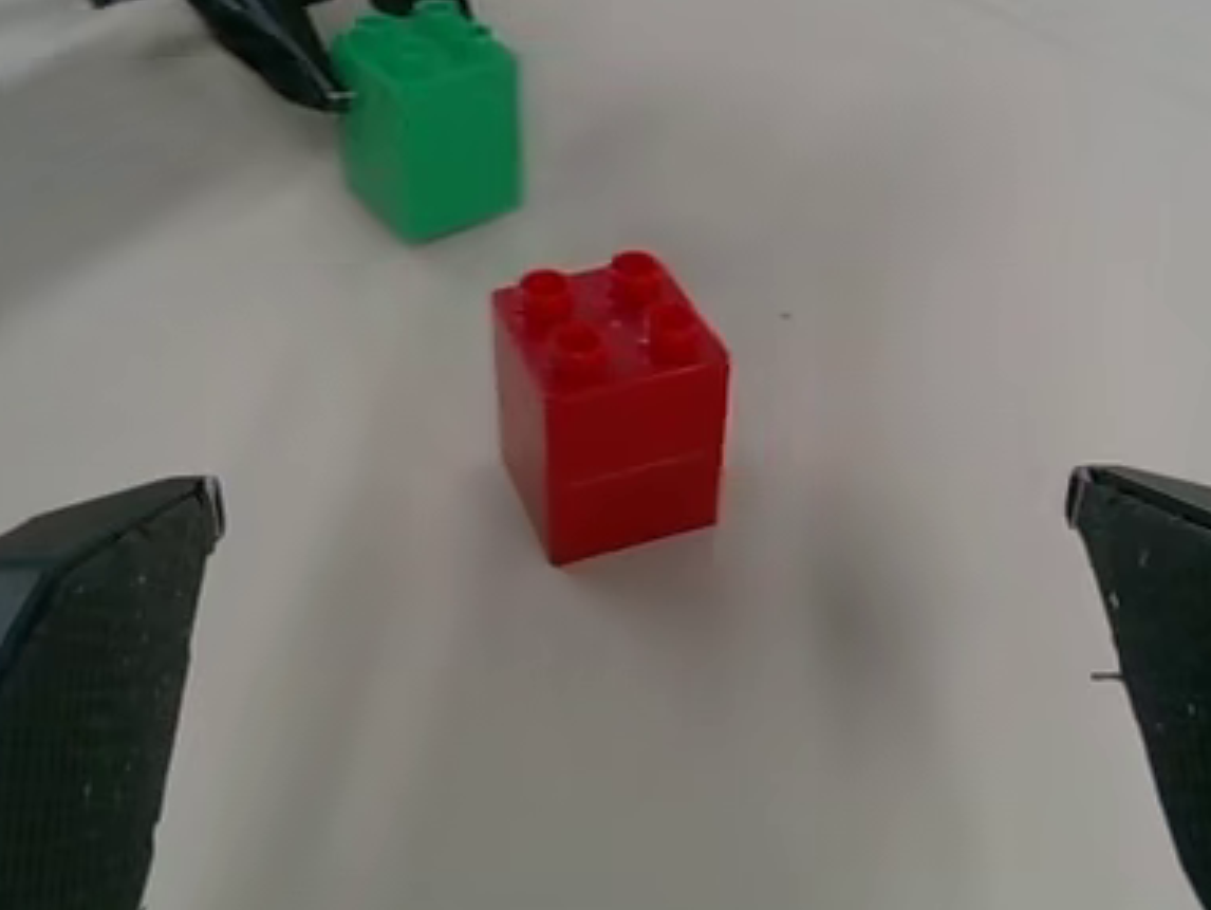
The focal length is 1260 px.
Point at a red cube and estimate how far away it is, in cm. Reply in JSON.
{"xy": [607, 407], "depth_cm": 19.5}
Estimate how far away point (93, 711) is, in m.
0.076
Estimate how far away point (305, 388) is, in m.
0.250
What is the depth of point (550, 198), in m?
0.304
